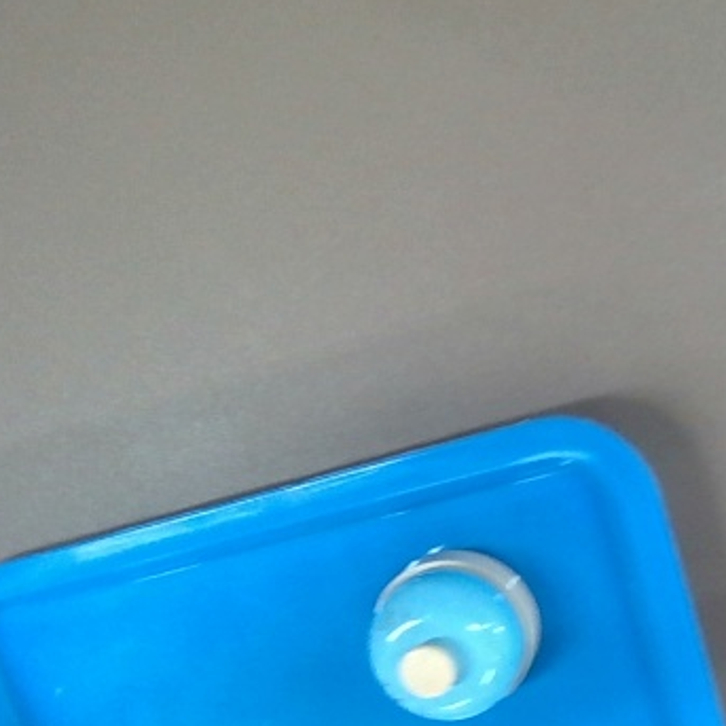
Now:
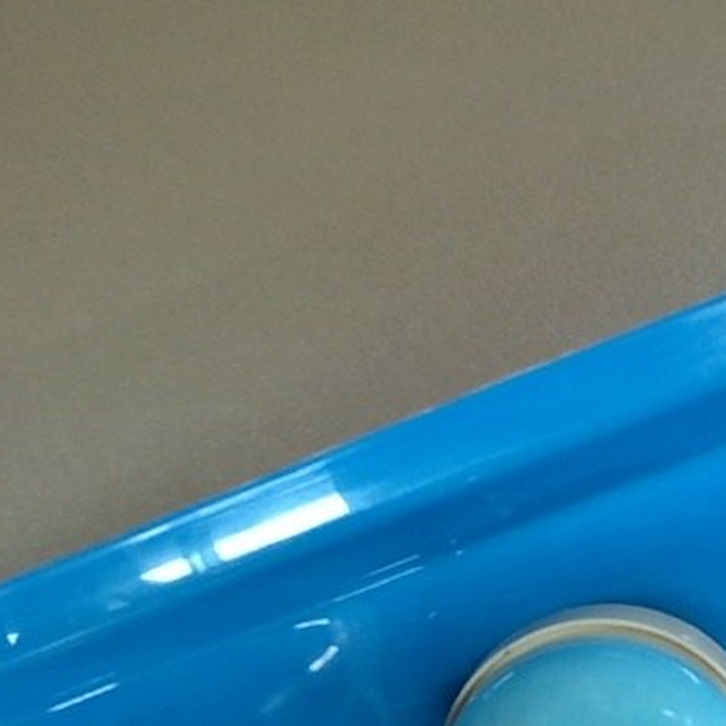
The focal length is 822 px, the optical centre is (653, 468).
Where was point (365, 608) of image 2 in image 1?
[340, 535]
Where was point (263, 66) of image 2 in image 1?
[296, 251]
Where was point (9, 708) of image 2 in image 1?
[167, 564]
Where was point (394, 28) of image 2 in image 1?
[365, 238]
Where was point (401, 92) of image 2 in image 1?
[367, 273]
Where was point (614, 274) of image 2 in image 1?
[473, 382]
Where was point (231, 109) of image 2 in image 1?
[279, 271]
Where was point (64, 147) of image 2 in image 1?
[192, 281]
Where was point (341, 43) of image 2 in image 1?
[337, 243]
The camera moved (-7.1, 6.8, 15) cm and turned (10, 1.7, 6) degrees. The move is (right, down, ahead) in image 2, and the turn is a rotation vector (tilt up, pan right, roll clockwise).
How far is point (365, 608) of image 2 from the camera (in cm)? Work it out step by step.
In image 1: (340, 535)
Lens distortion: small
Corrected for the turn = (340, 535) rotated by (-10, -1.7, -6) degrees = (317, 720)
Disparity in y = 720 − 608 = 112 px
Pixels from centre = 720 − 468 = 252 px
Depth = (focal length × move down − pixels from centre × move ahead) ÷ disparity = (822 × 6.8 − 252 × 15) ÷ 112 = (5589.6 − 3780) ÷ 112 = 1809.6 ÷ 112 = 16.2 cm
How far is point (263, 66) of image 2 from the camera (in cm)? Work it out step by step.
In image 1: (296, 251)
Lens distortion: small
Corrected for the turn = (296, 251) rotated by (-10, -1.7, -6) degrees = (263, 436)
Disparity in y = 436 − 66 = 370 px
Pixels from centre = 436 − 468 = -32 px
Depth = (focal length × move down − pixels from centre × move ahead) ÷ disparity = (822 × 6.8 − (-32) × 15) ÷ 370 = (5589.6 − (-480)) ÷ 370 = 6069.6 ÷ 370 = 16.4 cm
